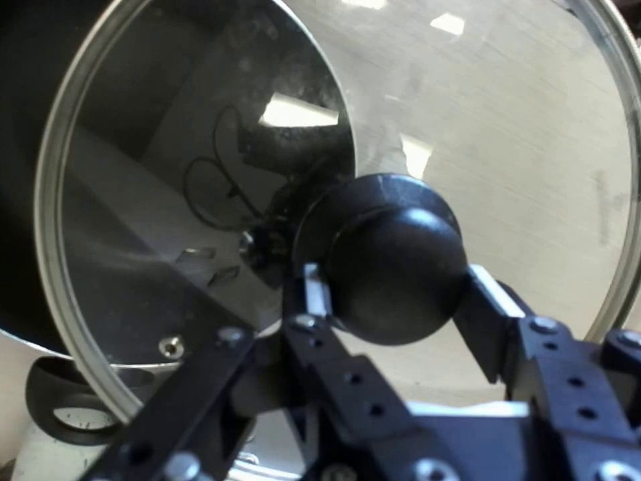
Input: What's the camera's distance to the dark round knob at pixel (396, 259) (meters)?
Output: 0.145
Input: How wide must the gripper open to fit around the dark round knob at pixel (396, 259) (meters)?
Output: 0.043
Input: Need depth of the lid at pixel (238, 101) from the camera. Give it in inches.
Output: 7.7
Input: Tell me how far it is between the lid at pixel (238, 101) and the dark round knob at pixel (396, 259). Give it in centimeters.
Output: 9.5
